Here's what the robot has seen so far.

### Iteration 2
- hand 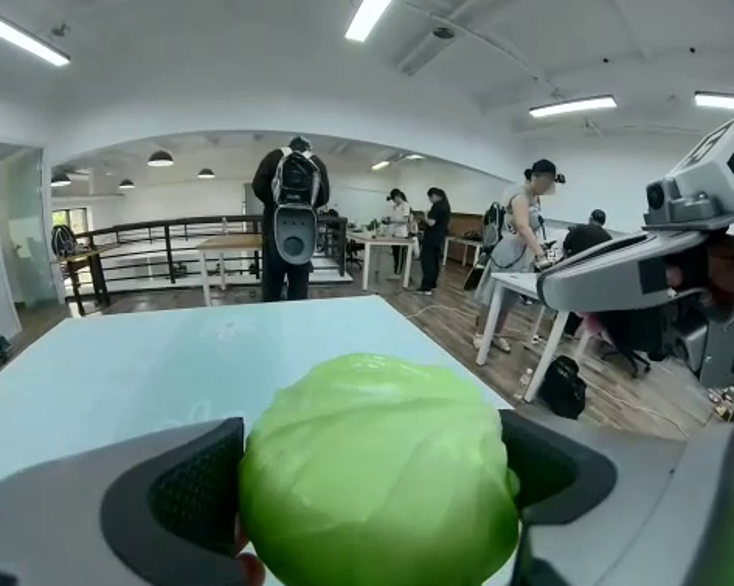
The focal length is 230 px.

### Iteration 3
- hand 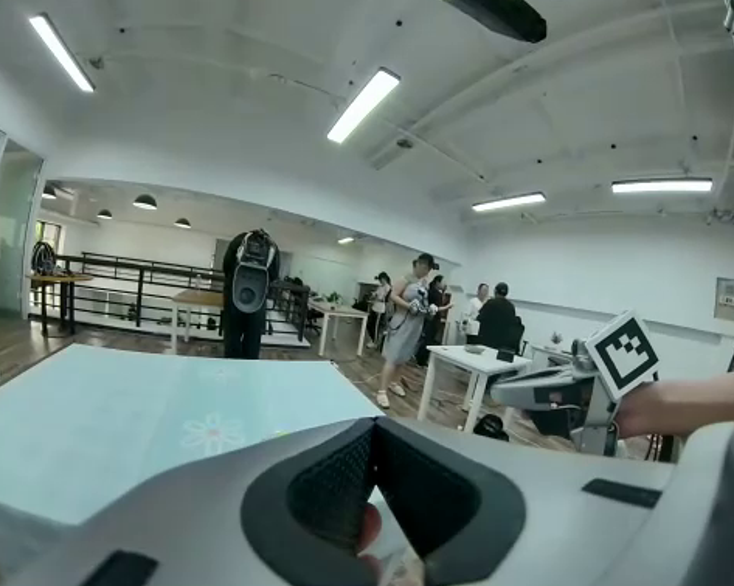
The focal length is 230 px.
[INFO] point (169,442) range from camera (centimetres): 37
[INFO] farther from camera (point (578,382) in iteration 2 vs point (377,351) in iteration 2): point (578,382) in iteration 2
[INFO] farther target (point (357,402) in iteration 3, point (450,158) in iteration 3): point (450,158) in iteration 3
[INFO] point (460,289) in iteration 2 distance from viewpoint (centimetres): 355
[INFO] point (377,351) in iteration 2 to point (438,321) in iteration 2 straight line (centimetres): 200
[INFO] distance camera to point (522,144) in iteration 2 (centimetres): 359
